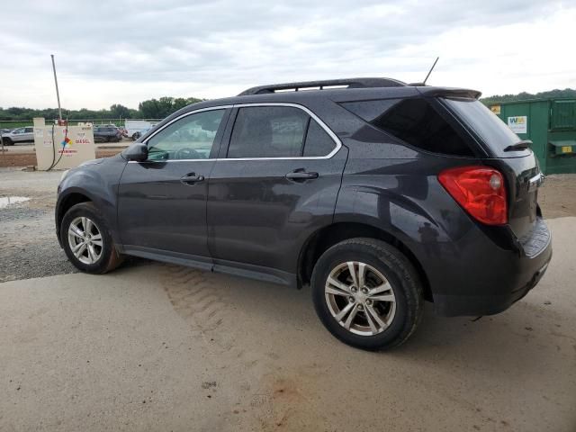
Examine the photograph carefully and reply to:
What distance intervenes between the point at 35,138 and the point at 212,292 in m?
15.0

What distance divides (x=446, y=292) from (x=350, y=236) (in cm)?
77

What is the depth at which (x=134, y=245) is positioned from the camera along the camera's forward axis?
4527 mm

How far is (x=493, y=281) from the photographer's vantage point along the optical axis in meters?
2.88

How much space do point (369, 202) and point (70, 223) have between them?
10.9 ft

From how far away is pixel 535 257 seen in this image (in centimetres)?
305

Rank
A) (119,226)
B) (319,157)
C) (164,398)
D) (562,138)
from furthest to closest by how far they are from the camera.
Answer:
(562,138) > (119,226) > (319,157) > (164,398)

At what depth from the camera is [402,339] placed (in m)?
3.17

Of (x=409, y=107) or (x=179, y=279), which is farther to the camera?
(x=179, y=279)

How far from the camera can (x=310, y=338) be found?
3.55 m

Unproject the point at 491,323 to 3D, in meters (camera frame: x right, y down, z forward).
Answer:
(1.61, 0.85, 3.78)

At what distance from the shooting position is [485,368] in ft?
10.2

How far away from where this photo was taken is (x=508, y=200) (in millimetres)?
2889

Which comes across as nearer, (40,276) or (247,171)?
(247,171)

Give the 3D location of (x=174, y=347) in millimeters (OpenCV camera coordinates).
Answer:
(-808, 936, 3402)

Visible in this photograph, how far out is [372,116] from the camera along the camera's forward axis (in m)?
3.27

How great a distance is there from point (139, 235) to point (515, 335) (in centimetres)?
327

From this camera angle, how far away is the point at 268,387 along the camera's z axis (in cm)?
292

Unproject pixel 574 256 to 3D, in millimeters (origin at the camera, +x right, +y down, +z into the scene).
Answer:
(3194, 446, 5340)

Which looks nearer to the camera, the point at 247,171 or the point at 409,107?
the point at 409,107

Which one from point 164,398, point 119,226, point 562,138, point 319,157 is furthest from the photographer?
point 562,138

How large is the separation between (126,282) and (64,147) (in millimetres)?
14049

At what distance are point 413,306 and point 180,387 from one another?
1.54m
